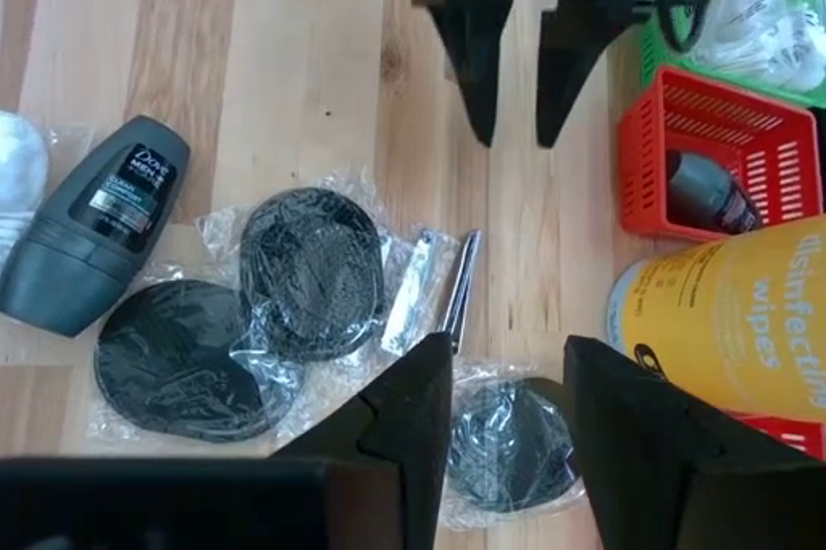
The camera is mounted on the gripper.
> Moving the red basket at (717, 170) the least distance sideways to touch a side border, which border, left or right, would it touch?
right
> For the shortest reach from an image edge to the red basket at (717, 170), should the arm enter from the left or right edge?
right
